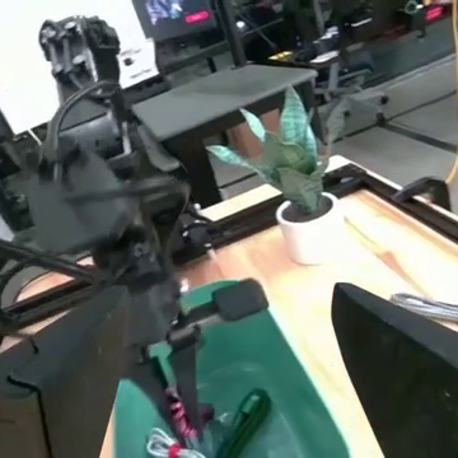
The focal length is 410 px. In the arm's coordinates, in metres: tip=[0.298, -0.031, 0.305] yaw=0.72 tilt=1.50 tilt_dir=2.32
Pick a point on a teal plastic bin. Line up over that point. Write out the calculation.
Teal plastic bin: at (248, 361)
Spot straight below the gripper: below the picture
Offset right in the picture ≈ -0.046 m
Offset up in the picture ≈ 0.285 m
Picture right, in the arm's axes = (cos(yaw), sin(yaw)) = (cos(0.72), sin(0.72)) = (0.752, 0.659)
Picture up, in the arm's axes = (-sin(yaw), cos(yaw)) = (-0.659, 0.752)
Move = offset right · picture right + offset up · picture up = -0.046 · (0.752, 0.659) + 0.285 · (-0.659, 0.752) = (-0.222, 0.184) m
Target = tip + move = (0.298, -0.031) + (-0.222, 0.184) = (0.076, 0.153) m
Distance to move = √((-0.222)² + 0.184²) = 0.288 m
Lined up to begin with (within 0.02 m)? 0.288 ≥ 0.02, so no
